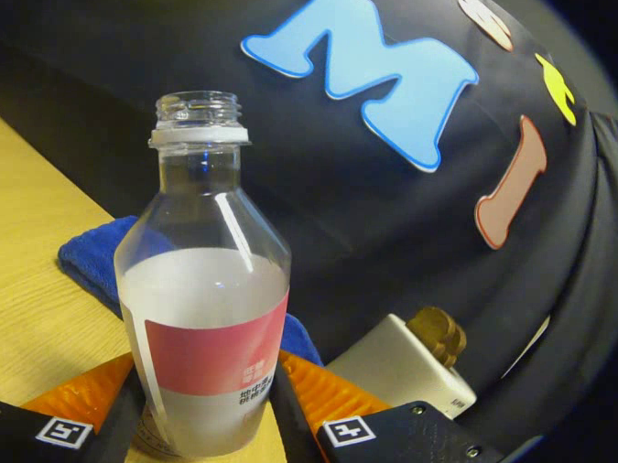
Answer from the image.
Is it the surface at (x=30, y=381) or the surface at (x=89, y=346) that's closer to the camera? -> the surface at (x=30, y=381)
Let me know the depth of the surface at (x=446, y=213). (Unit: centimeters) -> 45.5cm
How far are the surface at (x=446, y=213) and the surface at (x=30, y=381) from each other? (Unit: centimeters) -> 56.1cm
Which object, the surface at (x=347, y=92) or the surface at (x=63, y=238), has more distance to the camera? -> the surface at (x=347, y=92)
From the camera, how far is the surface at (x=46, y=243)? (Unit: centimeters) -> 21.3cm
